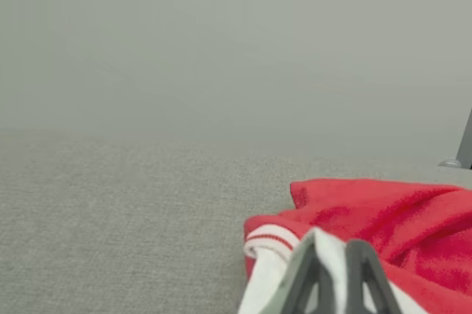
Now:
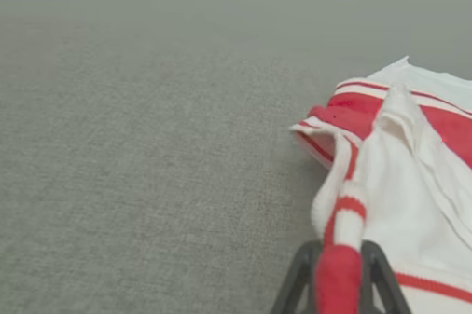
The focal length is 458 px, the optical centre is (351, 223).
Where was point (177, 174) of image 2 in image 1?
[74, 264]
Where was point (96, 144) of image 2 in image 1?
[5, 244]
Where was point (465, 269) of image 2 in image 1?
out of view
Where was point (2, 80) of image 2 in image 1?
out of view
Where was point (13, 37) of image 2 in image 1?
out of view
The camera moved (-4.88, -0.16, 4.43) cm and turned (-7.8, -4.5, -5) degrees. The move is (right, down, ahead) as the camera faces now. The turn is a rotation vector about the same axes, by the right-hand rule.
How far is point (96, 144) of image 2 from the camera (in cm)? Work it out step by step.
In image 1: (5, 244)
Lens distortion: too large to triangulate
Depth by eye ≈ 21.7 cm
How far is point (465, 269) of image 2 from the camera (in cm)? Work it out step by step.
In image 1: out of view, so can't triangulate
Depth by eye ≈ 15.5 cm
